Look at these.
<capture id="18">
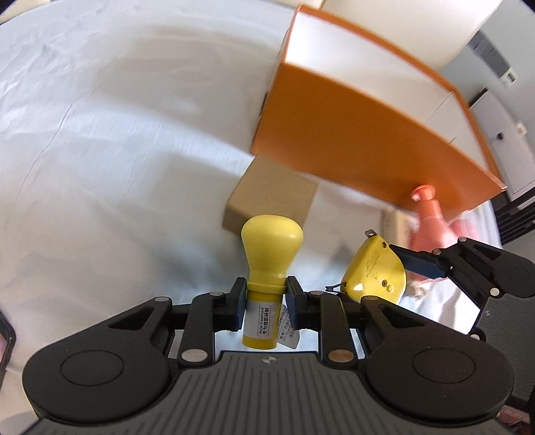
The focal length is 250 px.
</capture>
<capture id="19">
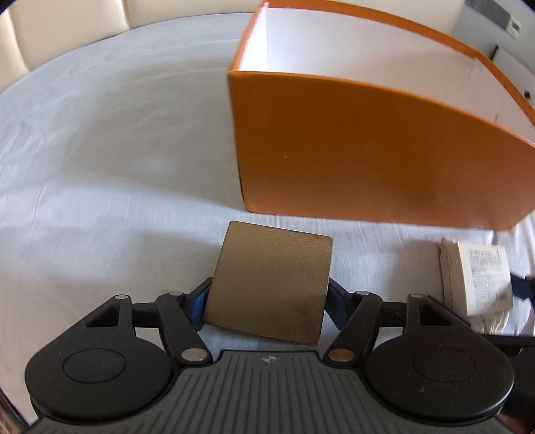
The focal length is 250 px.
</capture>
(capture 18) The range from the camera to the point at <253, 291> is 13.2 centimeters.
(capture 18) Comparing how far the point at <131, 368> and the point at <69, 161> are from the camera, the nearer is the point at <131, 368>.
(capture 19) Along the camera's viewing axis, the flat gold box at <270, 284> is 11.6 centimeters out.
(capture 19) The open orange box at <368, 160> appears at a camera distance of 12.7 centimeters.
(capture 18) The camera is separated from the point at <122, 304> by 15.7 centimeters.
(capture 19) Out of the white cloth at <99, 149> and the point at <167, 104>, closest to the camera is the white cloth at <99, 149>.
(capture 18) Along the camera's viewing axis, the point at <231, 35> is 34.7 centimeters out.
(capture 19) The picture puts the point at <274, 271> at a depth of 11.9 centimeters.
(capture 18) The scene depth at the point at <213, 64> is 29.6 centimeters.
